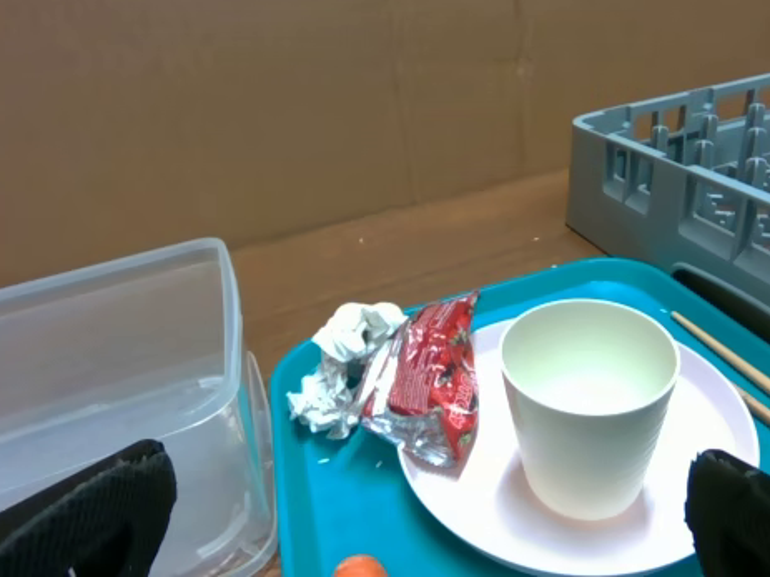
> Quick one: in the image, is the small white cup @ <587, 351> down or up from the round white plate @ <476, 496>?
Up
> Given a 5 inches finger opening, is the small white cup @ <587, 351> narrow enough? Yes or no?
Yes
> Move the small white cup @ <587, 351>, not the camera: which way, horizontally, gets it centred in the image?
Left
